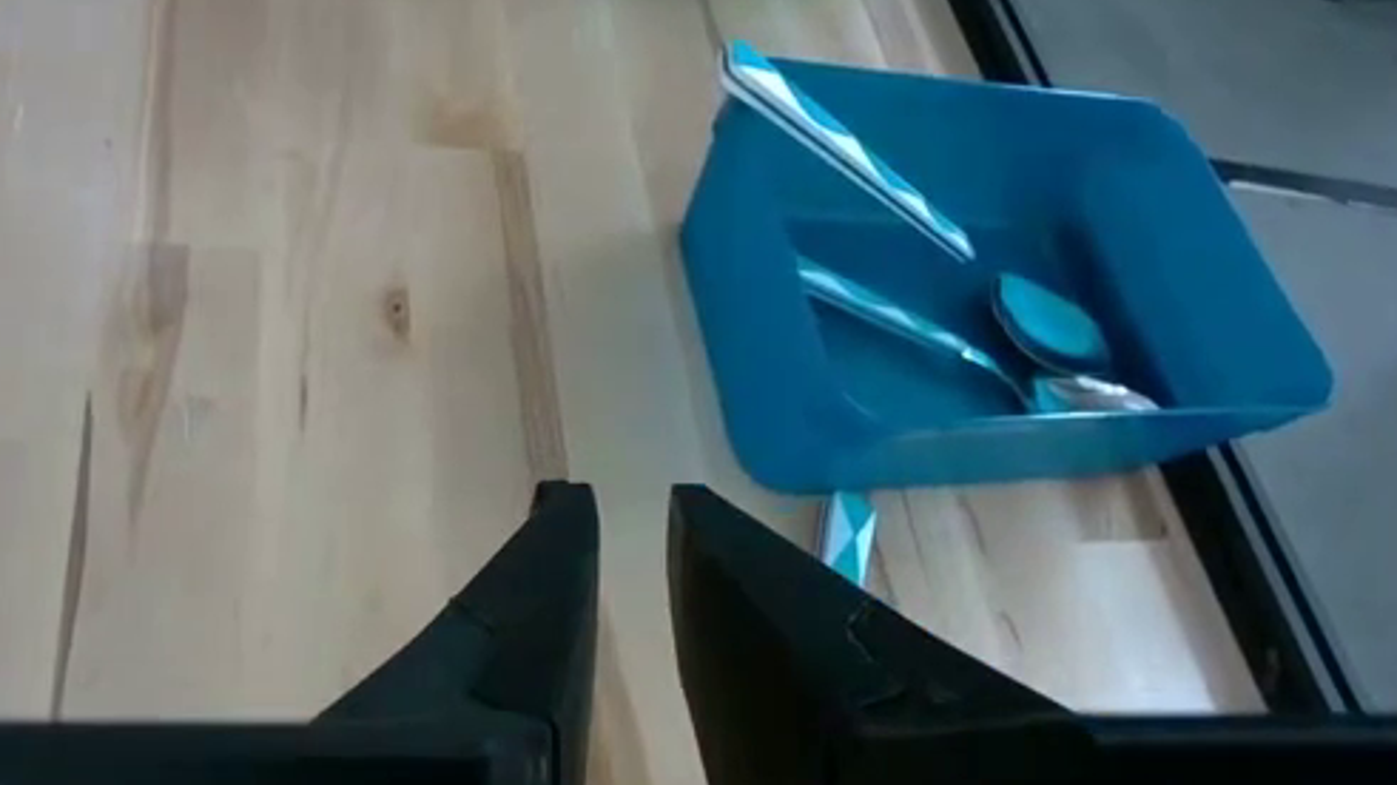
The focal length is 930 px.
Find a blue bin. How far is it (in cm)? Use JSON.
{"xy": [1071, 177], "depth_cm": 36.1}
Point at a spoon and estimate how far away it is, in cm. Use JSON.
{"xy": [857, 300], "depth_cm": 32.6}
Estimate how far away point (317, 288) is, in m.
0.28
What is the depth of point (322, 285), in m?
0.28
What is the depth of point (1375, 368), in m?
1.82
